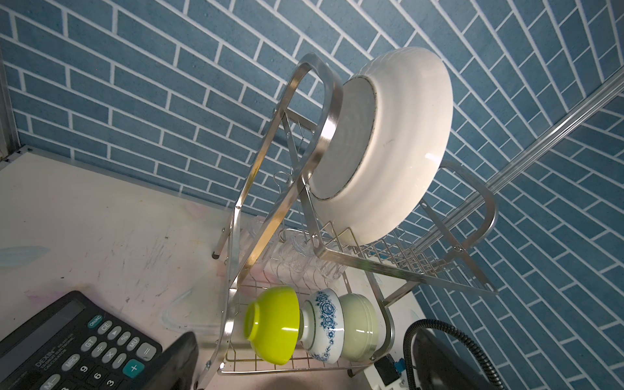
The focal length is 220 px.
Euclidean distance the pale-green bowl at <359, 325> to pixel <513, 270> (m) = 0.611
Euclidean distance pixel <340, 227> to pixel <364, 36> (m) = 0.396
Euclidean distance pixel <528, 179> to pixel <377, 192> (m) = 0.830
Euclidean distance pixel <181, 358> to pixel <243, 40> (m) = 0.473
depth of the pale-green bowl at <359, 325> (m) = 0.383
pixel <528, 179> depth (from camera) (m) = 0.695
closer: pixel <364, 36> or pixel <340, 227> = pixel <340, 227>
